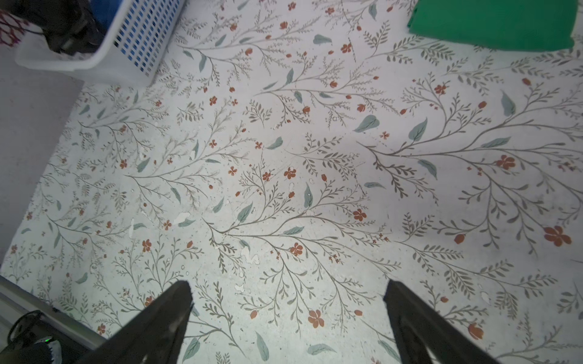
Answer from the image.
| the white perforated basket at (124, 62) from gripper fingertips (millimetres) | 448 |
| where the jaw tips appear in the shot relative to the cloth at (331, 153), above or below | below |
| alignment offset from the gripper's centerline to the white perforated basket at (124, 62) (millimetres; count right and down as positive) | (-280, -95) |
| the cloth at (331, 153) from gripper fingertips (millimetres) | 208 |
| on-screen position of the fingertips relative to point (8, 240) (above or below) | below |
